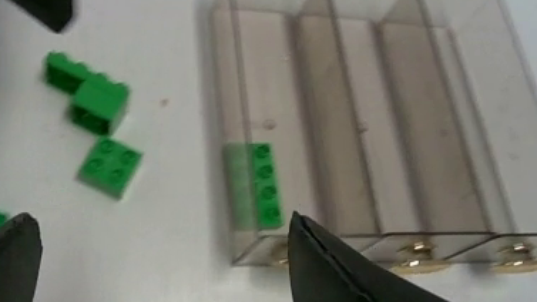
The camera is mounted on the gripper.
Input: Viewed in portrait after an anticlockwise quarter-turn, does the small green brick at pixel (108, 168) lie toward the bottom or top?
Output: Bottom
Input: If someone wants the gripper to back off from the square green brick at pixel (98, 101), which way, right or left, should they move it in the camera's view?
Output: Right
